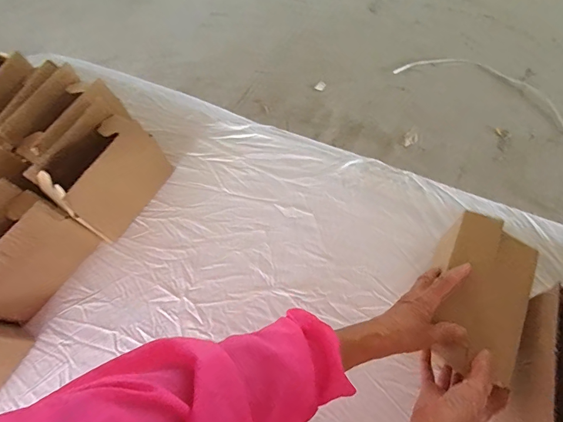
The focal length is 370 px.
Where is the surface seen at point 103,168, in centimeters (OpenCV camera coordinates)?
(-27.7, -6.5, 57.7)

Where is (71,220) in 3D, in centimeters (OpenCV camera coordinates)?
(-33.1, 1.5, 58.8)

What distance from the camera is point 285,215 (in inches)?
26.23

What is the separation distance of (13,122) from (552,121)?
1.798 metres

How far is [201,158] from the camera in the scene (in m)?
0.746

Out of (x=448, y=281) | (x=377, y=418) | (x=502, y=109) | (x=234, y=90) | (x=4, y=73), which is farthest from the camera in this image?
(x=234, y=90)

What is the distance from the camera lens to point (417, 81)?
1.641 m

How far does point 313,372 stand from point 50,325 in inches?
20.28

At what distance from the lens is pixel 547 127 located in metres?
1.486

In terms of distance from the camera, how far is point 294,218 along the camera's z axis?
26.05 inches

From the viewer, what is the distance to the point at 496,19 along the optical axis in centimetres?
183.3

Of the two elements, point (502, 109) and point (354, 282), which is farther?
point (502, 109)

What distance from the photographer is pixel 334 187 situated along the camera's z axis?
26.48 inches

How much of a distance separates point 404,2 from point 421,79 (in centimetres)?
58.8

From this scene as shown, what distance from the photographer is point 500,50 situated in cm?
172.5

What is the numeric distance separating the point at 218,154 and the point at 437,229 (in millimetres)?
429

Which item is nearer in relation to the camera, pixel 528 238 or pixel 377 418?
pixel 377 418

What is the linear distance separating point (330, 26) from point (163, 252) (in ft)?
5.345

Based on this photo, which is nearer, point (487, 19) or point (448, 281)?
point (448, 281)

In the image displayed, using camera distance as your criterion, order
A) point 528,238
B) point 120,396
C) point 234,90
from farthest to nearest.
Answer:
point 234,90
point 528,238
point 120,396

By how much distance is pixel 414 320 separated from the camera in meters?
0.394

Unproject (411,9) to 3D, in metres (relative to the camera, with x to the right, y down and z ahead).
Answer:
(0.663, -1.025, 1.894)

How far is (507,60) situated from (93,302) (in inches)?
75.22
